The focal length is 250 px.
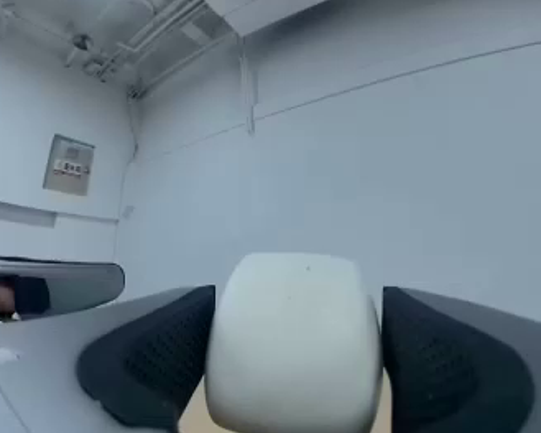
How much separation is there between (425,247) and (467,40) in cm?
117.3

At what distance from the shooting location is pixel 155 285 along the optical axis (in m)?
2.116

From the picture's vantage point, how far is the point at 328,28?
4.619ft

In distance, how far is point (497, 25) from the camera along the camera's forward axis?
2.575 ft

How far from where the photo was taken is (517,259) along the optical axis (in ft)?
2.595

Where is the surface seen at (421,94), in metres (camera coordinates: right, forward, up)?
(0.793, 1.054, 0.624)

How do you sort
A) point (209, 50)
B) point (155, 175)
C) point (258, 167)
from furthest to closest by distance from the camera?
point (155, 175)
point (209, 50)
point (258, 167)

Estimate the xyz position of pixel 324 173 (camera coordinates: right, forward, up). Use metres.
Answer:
(0.302, 1.348, 0.236)

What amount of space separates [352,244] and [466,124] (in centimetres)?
83.8

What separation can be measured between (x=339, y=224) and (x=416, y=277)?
0.465 m

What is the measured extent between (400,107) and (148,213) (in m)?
2.238

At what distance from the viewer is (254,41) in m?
1.799

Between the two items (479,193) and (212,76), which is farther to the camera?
(212,76)

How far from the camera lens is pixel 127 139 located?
8.172 ft

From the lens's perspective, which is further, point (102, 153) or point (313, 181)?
point (102, 153)

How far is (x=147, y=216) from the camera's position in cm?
229.0

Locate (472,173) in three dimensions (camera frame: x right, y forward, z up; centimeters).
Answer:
(93.0, 91.6, 16.7)

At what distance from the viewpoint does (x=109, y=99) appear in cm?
230.6

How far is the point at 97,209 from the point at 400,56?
2.863 m

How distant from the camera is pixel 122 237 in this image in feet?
8.321

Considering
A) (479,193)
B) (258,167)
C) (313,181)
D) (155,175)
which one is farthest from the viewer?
(155,175)

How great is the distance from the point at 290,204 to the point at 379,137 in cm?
63.3
